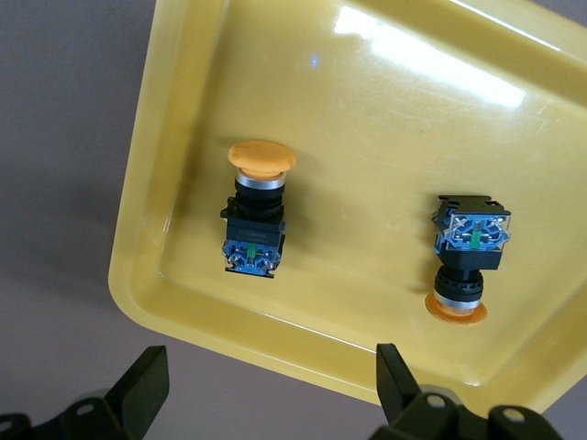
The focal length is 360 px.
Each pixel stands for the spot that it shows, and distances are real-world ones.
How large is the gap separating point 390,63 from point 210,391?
26.9 centimetres

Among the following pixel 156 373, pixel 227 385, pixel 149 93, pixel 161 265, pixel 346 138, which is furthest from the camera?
pixel 227 385

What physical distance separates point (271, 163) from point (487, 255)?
0.139 metres

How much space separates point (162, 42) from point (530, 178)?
0.212 metres

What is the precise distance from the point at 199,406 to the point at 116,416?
210mm

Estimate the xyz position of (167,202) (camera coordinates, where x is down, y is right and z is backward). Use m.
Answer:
(-0.012, -0.081, -0.225)

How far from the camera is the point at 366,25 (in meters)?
0.178

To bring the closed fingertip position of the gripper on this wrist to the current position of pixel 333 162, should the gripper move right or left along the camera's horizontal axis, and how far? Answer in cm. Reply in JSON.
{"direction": "right", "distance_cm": 3.3}

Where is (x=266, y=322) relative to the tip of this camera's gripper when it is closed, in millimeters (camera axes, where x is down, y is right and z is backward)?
(15, -11, -99)

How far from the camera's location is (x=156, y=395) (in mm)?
137

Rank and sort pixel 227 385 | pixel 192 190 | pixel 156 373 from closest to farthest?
pixel 156 373 < pixel 192 190 < pixel 227 385

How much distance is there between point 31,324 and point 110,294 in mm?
79

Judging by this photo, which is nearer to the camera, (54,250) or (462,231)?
(462,231)

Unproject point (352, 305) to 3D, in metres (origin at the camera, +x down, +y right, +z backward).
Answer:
(0.061, 0.041, -0.256)

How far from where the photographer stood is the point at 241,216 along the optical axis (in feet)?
0.688

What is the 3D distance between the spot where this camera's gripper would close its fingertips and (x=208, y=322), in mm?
100

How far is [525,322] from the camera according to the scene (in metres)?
0.252

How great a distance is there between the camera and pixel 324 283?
0.249m

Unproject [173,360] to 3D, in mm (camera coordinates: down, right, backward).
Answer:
(108, -94, -273)

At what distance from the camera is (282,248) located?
0.785ft

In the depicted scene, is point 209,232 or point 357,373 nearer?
point 209,232

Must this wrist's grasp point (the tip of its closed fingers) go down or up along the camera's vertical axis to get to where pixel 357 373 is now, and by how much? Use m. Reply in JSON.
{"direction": "down", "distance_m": 0.052}

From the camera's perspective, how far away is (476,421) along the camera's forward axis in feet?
0.333

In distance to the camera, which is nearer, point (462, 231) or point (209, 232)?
point (462, 231)

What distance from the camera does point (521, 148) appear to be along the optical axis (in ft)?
0.657

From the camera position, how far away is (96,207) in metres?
0.224

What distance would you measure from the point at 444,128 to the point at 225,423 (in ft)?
0.941
